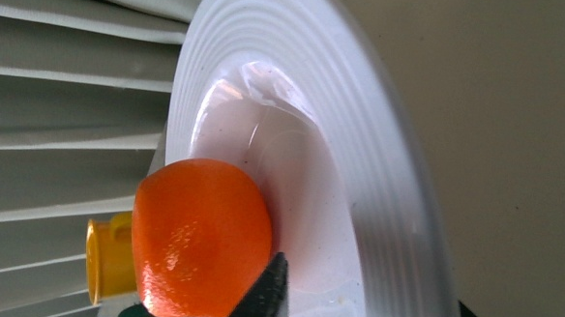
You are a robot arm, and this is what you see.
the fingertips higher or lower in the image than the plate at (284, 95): lower
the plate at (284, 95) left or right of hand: left
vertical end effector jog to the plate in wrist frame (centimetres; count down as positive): -2.8
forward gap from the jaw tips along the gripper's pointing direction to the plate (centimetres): 5.3
